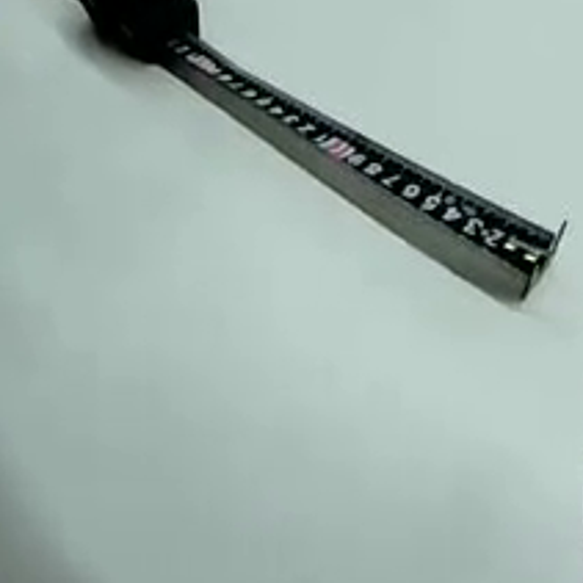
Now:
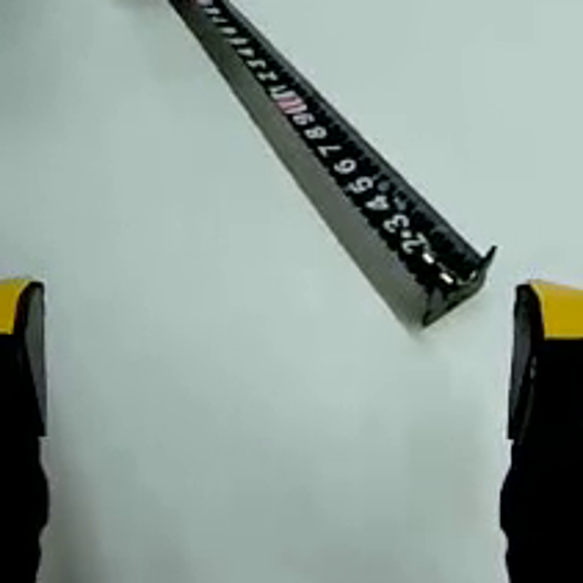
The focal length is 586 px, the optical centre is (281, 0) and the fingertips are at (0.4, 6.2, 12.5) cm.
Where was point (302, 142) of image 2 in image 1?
[366, 180]
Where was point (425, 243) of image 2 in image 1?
[503, 235]
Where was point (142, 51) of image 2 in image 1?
[166, 126]
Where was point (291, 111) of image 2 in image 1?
[343, 156]
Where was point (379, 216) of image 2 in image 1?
[458, 225]
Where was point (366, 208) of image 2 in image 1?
[445, 221]
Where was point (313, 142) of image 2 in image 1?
[376, 178]
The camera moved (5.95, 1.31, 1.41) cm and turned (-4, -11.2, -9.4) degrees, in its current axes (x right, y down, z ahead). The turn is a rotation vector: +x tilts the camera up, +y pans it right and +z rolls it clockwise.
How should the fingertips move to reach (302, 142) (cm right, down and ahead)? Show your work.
Match in image 1: (366, 180)
Lens distortion: small
Without the rotation = (366, 180) rotated by (4, 11.2, 9.4) degrees = (456, 164)
Disparity in x = 456 - 302 = 154 px
Pixels from centre = 456 - 281 = 175 px
Depth = (focal length × move right - pixels from centre × move ahead) / disparity = (586 × 5.95 - 175 × 1.41) / 154 = (3486.7 - 246.75) / 154 = 3239.95 / 154 = 21.0 cm
Right of the camera = (x - centre x) × depth / focal length = (302 - 281) × 21.0 / 586 = 0.8 cm
Down from the camera = (y - centre y) × depth / focal length = (142 - 0) × 21.0 / 586 = 5.1 cm
From the fingertips = (right, down, depth) - fingertips = (0.8, 5.1, 21.0) - (0.4, 6.2, 12.5) = (0.4, -1.1, 8.5) cm
Between the fingers? no
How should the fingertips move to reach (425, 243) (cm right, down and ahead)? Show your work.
Match in image 1: (503, 235)
Lens distortion: too large to triangulate
Estimated depth ≈ 16.5 cm
Right of the camera ≈ 4.4 cm
Down from the camera ≈ 7.4 cm
From the fingertips = (right, down, depth) - fingertips = (4.4, 7.4, 16.5) - (0.4, 6.2, 12.5) = (4.0, 1.2, 4.0) cm
Between the fingers? no
